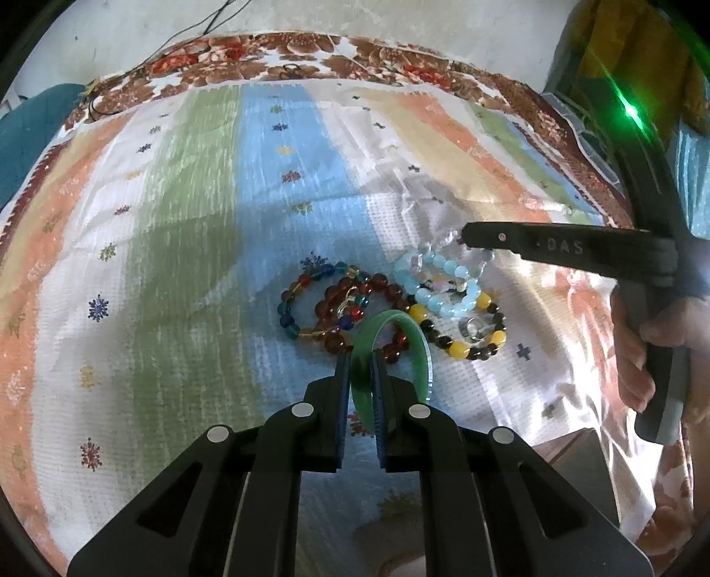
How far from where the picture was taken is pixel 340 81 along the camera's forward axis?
45.3cm

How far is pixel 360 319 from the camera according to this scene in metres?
0.180

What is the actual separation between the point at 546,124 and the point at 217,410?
1.169 metres

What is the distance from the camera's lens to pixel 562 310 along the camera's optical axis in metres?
0.239

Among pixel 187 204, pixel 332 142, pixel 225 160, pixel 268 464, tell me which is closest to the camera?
pixel 268 464

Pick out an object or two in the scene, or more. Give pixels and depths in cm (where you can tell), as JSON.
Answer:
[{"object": "clear bead bracelet", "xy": [437, 243]}, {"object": "pale blue bead bracelet", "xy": [439, 284]}, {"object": "yellow-and-black bead bracelet", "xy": [462, 337]}, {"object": "multicolour bead bracelet", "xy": [306, 302]}, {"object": "dark red bead bracelet", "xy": [368, 311]}, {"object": "striped cloth", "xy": [187, 213], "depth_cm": 20.6}]

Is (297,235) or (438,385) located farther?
(297,235)

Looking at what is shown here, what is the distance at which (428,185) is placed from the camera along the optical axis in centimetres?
28.2

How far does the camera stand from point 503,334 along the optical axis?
0.194 meters

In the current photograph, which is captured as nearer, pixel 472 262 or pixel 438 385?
pixel 438 385

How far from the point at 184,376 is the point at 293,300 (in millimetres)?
92

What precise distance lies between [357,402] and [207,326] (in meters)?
0.114

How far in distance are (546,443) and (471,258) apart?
17.9cm

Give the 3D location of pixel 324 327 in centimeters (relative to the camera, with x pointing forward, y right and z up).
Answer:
(17.8, -2.3, -2.2)

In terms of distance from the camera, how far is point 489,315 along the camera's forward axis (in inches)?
8.23

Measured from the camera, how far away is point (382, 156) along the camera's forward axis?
29.9cm

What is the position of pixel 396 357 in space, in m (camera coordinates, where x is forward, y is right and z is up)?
(0.176, 0.024, -0.043)

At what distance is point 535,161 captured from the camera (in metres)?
0.484
